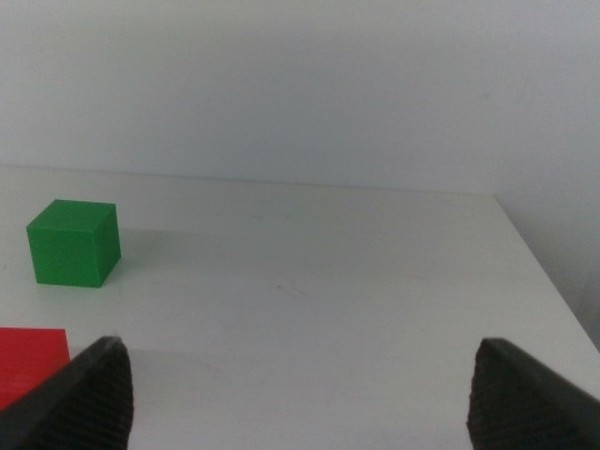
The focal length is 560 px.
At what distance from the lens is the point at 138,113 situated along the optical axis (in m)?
0.617

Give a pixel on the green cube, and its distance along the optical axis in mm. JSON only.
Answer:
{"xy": [73, 244], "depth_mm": 416}

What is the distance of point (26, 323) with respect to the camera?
387 millimetres

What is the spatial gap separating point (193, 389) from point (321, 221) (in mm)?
265

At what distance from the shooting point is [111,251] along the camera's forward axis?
454 mm

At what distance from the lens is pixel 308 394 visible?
34.4 centimetres

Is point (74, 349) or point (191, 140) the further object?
point (191, 140)

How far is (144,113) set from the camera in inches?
24.27

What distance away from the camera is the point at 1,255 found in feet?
1.539

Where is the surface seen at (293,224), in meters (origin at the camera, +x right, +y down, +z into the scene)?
(-0.007, -0.001, 0.558)

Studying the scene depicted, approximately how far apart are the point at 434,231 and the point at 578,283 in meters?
0.255

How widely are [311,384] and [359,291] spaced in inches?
4.70

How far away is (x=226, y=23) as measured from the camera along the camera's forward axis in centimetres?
57.4

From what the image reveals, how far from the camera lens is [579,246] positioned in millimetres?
683

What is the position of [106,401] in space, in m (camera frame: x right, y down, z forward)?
(-0.034, 0.031, 0.098)

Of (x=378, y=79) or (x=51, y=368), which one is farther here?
(x=378, y=79)

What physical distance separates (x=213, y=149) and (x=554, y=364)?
0.405 meters
